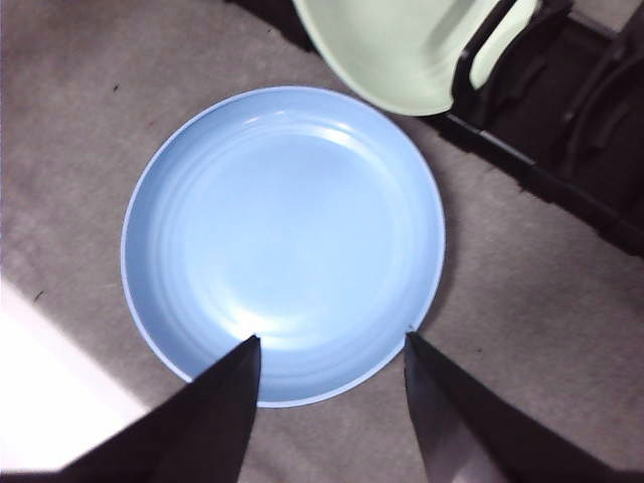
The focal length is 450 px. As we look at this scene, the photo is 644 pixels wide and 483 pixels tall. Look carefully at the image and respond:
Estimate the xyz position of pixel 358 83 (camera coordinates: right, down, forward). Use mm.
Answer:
(16, -85, 246)

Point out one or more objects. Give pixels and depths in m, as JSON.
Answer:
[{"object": "blue plate", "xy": [282, 242], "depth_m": 0.301}, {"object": "green plate", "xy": [403, 50], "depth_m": 0.282}]

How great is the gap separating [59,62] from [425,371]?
14.97 inches

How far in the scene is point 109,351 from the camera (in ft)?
0.982

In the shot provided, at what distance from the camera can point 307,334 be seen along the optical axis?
288mm

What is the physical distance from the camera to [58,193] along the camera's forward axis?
32.8 centimetres

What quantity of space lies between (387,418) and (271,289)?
0.350ft

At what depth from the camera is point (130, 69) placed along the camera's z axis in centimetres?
34.4

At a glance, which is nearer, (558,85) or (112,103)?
(558,85)

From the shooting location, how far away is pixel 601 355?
27.0 centimetres

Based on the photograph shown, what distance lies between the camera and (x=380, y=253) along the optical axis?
296mm

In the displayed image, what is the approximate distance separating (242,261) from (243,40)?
168 mm

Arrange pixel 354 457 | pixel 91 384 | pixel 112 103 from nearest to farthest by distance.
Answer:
pixel 354 457, pixel 91 384, pixel 112 103

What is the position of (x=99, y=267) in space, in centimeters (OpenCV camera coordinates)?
(-15.8, 1.9, 31.3)

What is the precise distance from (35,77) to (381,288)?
310 millimetres

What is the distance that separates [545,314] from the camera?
0.278 m

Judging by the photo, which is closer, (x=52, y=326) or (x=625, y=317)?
(x=625, y=317)

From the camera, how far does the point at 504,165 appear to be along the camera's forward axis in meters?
0.294
